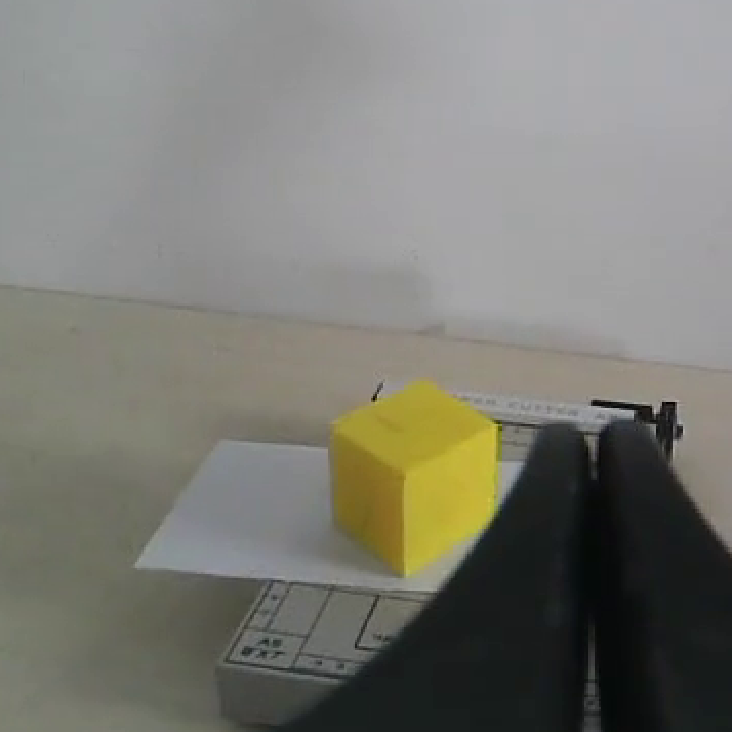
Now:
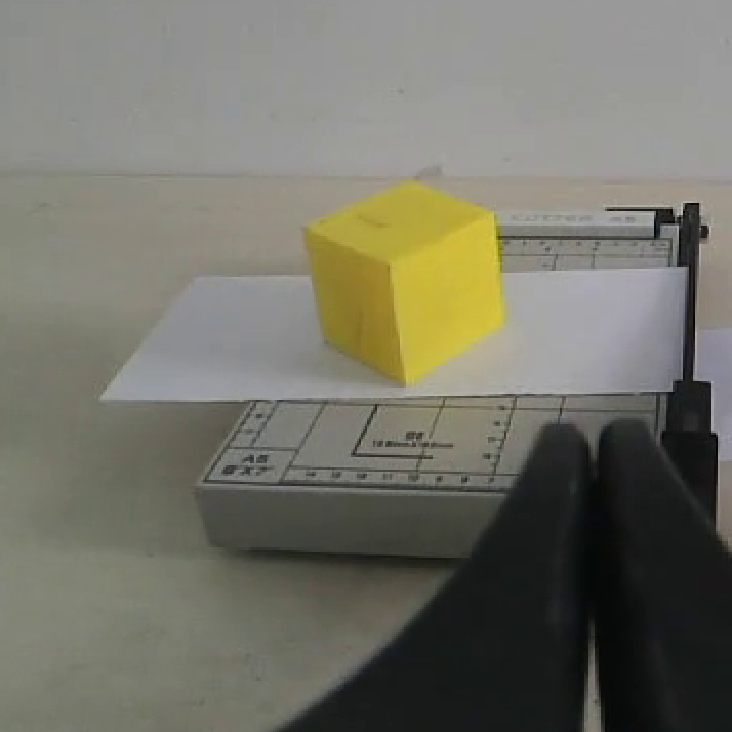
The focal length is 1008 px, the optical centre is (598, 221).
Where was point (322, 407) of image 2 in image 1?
[330, 592]
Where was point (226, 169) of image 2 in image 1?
[245, 310]
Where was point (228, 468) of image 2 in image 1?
[246, 650]
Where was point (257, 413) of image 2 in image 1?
[272, 593]
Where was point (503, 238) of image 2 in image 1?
[497, 423]
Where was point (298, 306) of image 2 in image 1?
[311, 481]
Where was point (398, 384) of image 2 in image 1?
[397, 575]
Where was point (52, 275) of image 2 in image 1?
[82, 412]
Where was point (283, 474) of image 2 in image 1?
[294, 661]
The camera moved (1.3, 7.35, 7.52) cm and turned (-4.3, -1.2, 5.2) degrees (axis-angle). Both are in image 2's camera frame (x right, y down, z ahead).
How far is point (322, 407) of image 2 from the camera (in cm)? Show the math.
In image 1: (330, 592)
Lens distortion: small
With the camera's turn undone = (330, 592) rotated by (4.3, 1.2, -5.2) degrees = (389, 528)
Disparity in y = 528 - 407 = 121 px
Pixels from centre = 528 - 221 = 307 px
Depth = (focal length * move down - pixels from centre * move ahead) / disparity = (1008 * 7.35 - 307 * 7.52) / 121 = (7408.8 - 2308.64) / 121 = 5100.16 / 121 = 42.2 cm
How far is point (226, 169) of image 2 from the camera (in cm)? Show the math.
In image 1: (245, 310)
Lens distortion: small
With the camera's turn undone = (245, 310) rotated by (4.3, 1.2, -5.2) degrees = (276, 264)
Disparity in y = 264 - 169 = 95 px
Pixels from centre = 264 - 221 = 43 px
Depth = (focal length * move down - pixels from centre * move ahead) / disparity = (1008 * 7.35 - 43 * 7.52) / 95 = (7408.8 - 323.36) / 95 = 7085.44 / 95 = 74.6 cm
